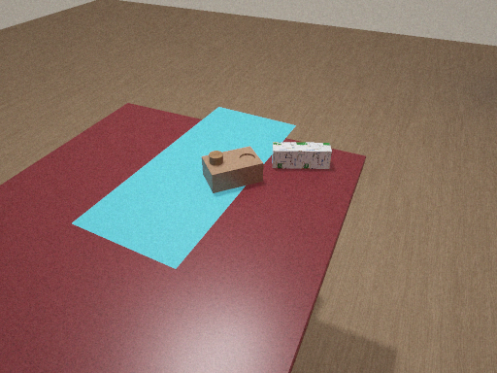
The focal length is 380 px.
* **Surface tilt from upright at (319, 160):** 0 degrees
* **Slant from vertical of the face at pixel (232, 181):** 0 degrees
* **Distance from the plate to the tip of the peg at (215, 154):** 22 mm
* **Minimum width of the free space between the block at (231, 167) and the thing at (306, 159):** 48 mm
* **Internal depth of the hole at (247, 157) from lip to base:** 5 mm
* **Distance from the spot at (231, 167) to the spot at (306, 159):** 215 mm
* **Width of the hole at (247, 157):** 41 mm
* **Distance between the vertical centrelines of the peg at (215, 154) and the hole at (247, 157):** 81 mm
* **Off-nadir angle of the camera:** 52 degrees
